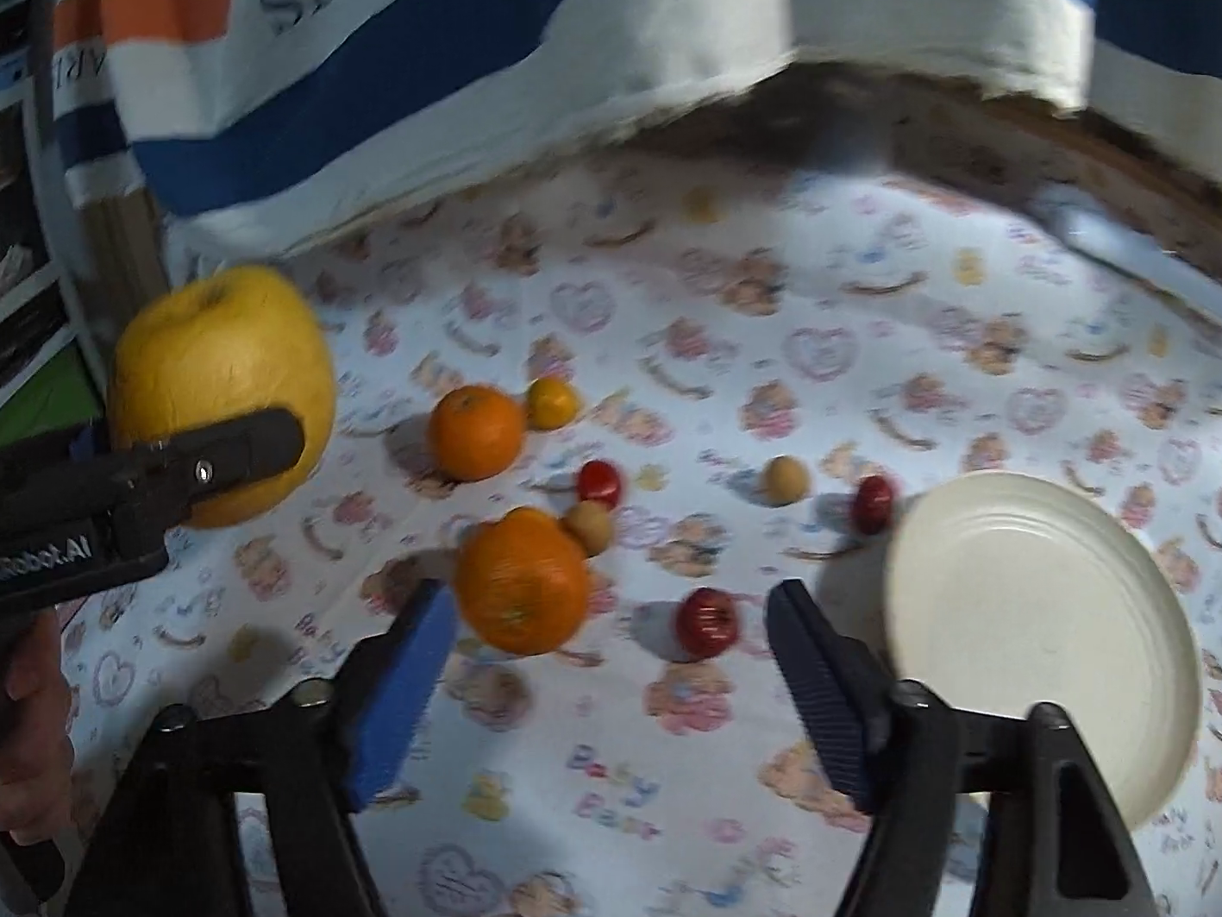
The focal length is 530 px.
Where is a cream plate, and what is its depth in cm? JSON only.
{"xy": [1043, 622], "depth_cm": 17.3}
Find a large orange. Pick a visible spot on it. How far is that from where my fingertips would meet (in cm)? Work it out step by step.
Where the fingertips would meet: at (614, 592), depth ≈ 12.9 cm
Large orange: at (522, 581), depth ≈ 16.9 cm
Forward = object depth - fingertip depth = 16.9 - 12.9 = 4.0 cm
Right of the fingertips ≈ -3.0 cm
Down from the fingertips ≈ 0.8 cm
Distance = √(forward² + right² + down²) = √(4.0² + (-3.0)² + 0.8²) = 5.1 cm
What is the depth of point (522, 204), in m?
0.264
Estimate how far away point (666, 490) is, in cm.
25.9
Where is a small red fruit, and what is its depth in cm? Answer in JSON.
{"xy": [707, 622], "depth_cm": 18.0}
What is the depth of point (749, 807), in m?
0.141
